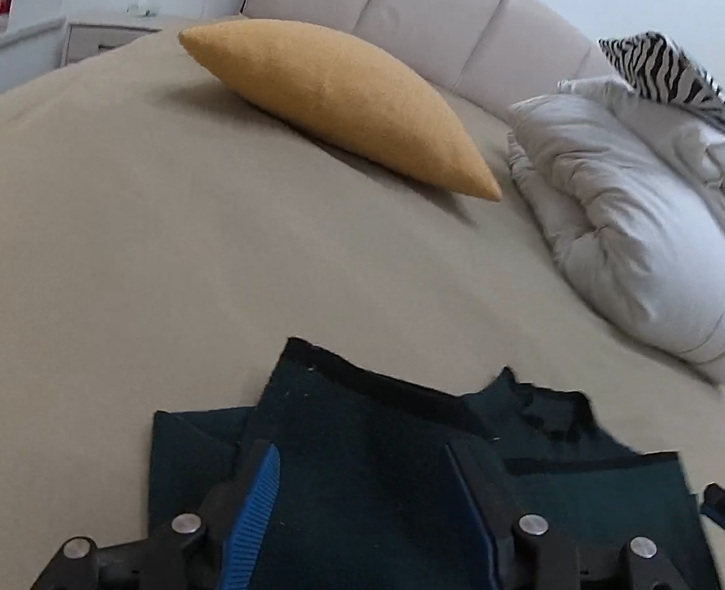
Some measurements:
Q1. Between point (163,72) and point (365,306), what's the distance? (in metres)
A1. Roughly 0.474 metres.

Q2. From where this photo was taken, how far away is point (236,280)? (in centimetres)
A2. Roughly 22.8 centimetres.

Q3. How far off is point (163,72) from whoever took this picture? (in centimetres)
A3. About 44.8 centimetres.

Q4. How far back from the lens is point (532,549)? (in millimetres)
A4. 62 millimetres or so.

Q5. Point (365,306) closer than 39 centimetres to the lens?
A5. Yep.

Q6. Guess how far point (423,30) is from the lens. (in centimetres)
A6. The depth is 124.8 centimetres.

